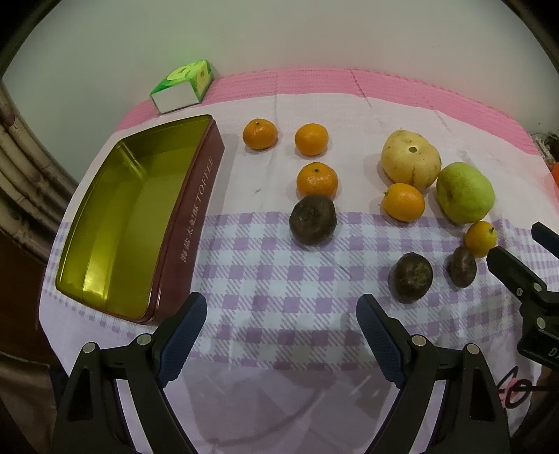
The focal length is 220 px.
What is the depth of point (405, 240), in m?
0.176
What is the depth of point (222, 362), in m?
0.146
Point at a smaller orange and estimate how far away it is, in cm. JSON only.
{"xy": [261, 133], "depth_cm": 22.4}
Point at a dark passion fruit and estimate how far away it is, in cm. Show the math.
Position in the image: (313, 221)
Endpoints: (307, 195), (317, 244)
Apparent span = √((317 − 307)² + (244 − 195)²) = 50 px
Real span ≈ 4.0 cm
Depth = focal length × real span ÷ apparent span = 220 × 4.0 ÷ 50 = 17.6 cm
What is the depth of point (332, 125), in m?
0.258
